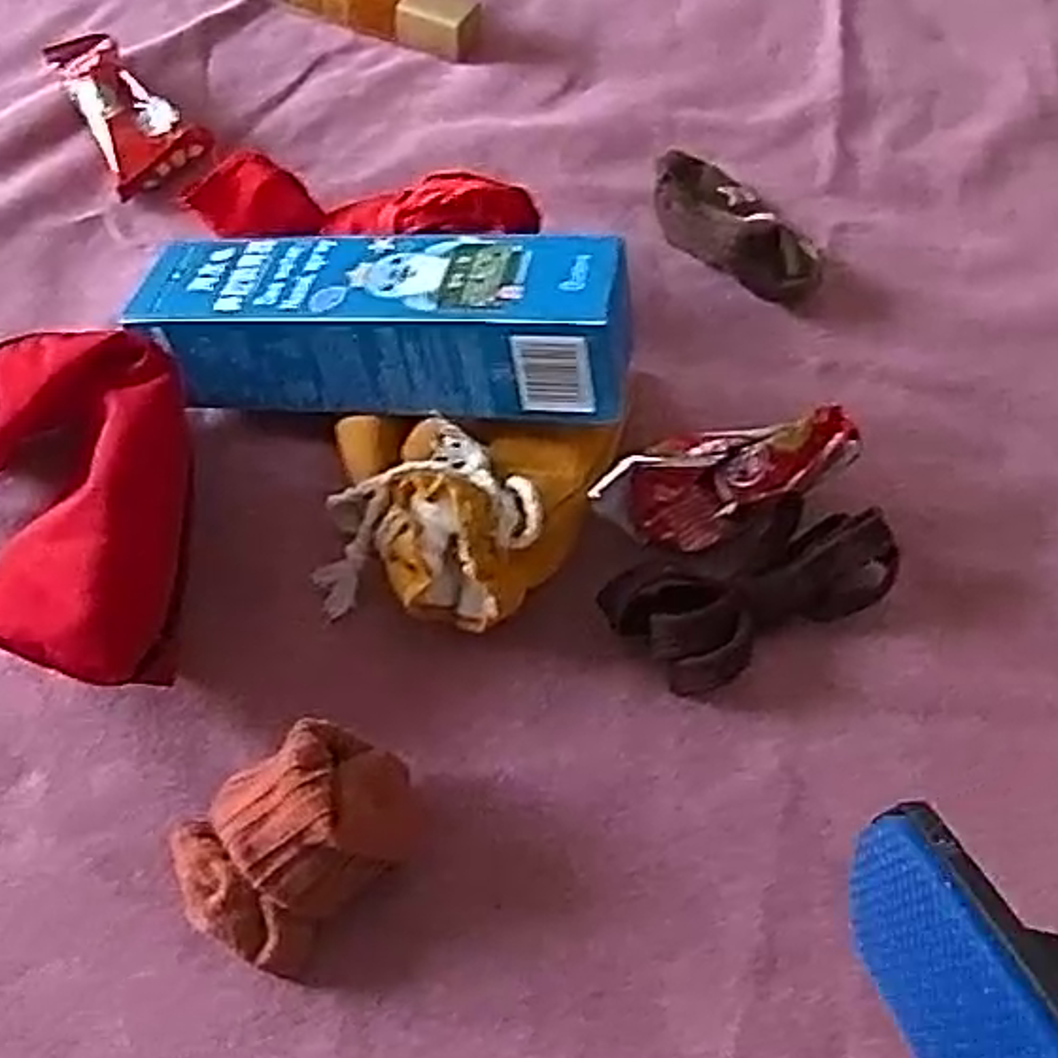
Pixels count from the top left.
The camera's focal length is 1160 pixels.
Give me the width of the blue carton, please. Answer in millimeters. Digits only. 60
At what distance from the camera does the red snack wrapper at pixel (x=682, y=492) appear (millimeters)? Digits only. 389
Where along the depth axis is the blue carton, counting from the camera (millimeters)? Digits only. 365
